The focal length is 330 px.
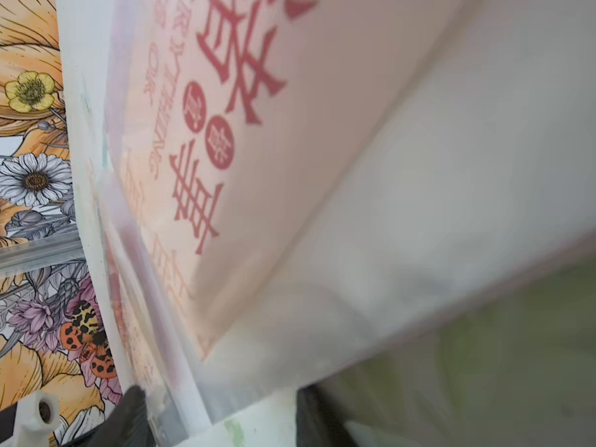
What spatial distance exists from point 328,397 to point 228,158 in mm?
64

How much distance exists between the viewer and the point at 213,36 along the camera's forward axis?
0.264 ft

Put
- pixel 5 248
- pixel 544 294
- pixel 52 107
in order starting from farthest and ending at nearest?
pixel 5 248 → pixel 52 107 → pixel 544 294

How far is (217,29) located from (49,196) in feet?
1.956

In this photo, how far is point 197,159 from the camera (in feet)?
0.332

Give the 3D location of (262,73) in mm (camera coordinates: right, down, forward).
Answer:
(-8, -31, 72)

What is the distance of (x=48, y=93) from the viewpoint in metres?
0.360

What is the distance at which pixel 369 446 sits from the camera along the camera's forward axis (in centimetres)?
8.4

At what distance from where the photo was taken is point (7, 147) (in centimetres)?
38.1

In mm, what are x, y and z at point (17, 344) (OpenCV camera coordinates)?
(-502, 206, 506)

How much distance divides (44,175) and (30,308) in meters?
0.261

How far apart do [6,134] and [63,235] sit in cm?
29.9

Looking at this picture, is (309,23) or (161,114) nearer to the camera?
(309,23)

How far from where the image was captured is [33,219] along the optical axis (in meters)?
0.524

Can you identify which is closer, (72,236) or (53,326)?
(53,326)

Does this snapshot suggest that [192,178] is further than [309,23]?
Yes

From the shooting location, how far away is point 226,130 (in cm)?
8.6

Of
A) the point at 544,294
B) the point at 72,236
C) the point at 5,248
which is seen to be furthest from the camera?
the point at 72,236

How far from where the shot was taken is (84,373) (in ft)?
1.768

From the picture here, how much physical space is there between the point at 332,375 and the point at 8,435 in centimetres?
32.7

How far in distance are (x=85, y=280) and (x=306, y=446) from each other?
27.21 inches

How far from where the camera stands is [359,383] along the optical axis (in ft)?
0.266

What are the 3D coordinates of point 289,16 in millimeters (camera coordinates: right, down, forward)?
(-2, -37, 63)
